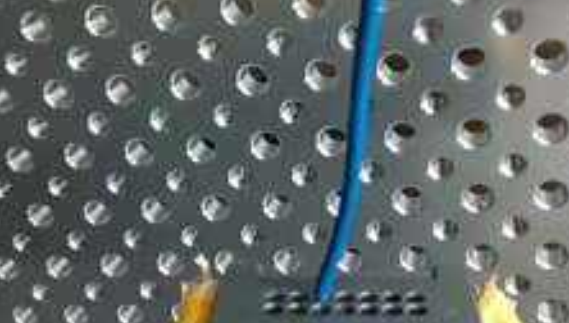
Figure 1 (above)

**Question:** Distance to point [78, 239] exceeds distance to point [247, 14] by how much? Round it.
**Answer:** Point [78, 239] sits deeper in the scene than point [247, 14], by 5 cm.

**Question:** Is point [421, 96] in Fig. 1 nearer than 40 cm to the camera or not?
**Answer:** yes

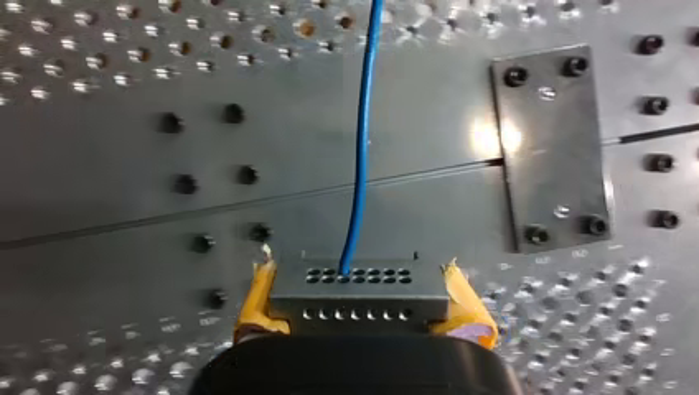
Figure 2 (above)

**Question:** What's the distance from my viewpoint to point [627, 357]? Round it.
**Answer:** The range from the camera to point [627, 357] is 27 cm.

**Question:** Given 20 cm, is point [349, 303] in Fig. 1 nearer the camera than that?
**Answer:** yes

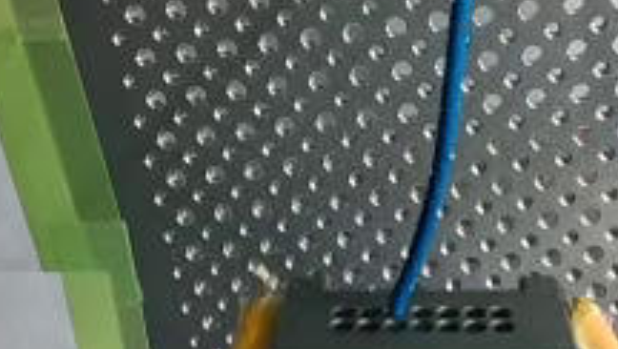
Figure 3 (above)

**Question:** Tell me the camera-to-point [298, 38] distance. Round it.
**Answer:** The depth of point [298, 38] is 40 cm.

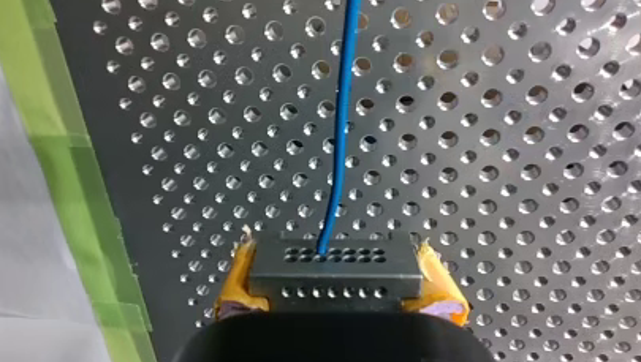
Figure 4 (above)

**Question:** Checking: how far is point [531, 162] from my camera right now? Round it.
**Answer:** Along the camera's viewing axis, point [531, 162] is 24 cm out.

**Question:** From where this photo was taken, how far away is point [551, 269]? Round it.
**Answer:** The distance from the camera to point [551, 269] is 27 cm.

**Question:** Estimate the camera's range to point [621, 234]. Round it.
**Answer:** Point [621, 234] is at a depth of 25 cm.

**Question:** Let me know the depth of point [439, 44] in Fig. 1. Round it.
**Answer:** The depth of point [439, 44] in Fig. 1 is 20 cm.

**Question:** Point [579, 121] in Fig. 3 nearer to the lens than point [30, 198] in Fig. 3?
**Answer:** yes

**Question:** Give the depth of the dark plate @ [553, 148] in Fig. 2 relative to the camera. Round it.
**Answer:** Along the camera's viewing axis, the dark plate @ [553, 148] in Fig. 2 is 25 cm out.

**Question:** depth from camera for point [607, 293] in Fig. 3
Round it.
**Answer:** The distance from the camera to point [607, 293] in Fig. 3 is 41 cm.

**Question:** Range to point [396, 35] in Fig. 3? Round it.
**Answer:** Seen from the camera, point [396, 35] in Fig. 3 lies at a depth of 39 cm.

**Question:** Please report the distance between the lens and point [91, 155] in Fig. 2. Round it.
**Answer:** Point [91, 155] in Fig. 2 lies at roughly 24 cm from the camera.

